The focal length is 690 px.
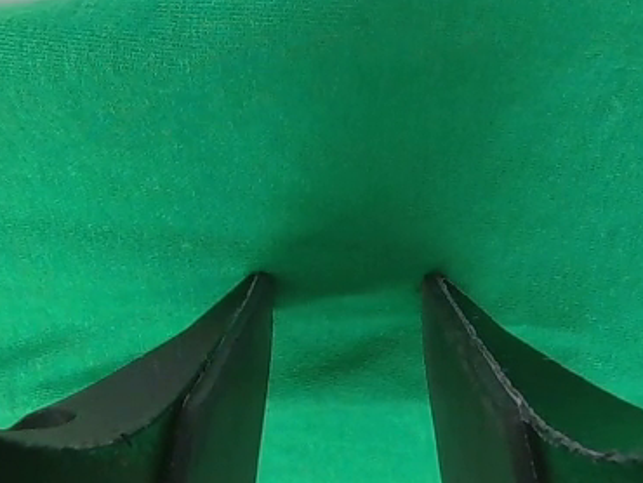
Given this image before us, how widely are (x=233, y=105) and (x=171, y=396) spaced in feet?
0.185

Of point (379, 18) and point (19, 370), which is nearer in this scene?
point (379, 18)

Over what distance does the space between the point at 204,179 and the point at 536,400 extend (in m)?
0.076

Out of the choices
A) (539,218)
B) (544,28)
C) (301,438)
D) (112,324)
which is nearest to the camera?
(544,28)

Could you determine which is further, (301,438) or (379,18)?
(301,438)

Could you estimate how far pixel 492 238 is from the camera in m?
0.137

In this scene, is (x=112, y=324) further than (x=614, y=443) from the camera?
Yes

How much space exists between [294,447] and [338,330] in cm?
4.5

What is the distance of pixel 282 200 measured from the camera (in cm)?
13.3

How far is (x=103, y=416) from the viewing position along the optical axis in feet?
0.251

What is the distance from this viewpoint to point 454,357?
10.6 cm

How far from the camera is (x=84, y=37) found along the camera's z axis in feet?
0.373

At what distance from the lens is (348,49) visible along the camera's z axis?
11.3 cm

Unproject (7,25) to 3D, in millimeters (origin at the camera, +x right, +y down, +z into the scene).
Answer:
(-52, -36, 113)

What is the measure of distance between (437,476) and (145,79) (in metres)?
0.133

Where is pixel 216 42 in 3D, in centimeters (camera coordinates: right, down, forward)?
(-1.7, -3.3, 11.3)

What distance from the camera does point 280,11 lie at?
0.357ft

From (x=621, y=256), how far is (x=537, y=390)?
0.217 feet

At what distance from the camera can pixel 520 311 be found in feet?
0.491

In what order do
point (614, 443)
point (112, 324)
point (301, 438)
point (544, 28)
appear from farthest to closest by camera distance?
point (301, 438)
point (112, 324)
point (544, 28)
point (614, 443)

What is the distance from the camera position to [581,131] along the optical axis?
0.121m

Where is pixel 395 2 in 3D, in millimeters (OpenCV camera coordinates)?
(12, -38, 107)
